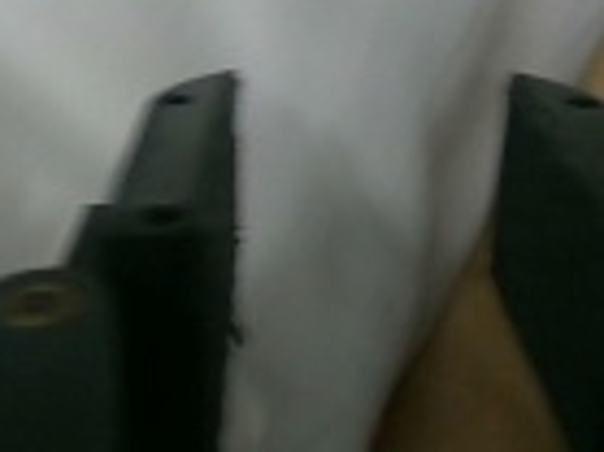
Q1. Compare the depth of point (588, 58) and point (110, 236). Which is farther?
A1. Point (588, 58)

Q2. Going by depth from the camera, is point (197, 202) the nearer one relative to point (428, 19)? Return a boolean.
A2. True

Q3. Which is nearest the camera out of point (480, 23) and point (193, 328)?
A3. Point (193, 328)

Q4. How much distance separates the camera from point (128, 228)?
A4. 75 millimetres

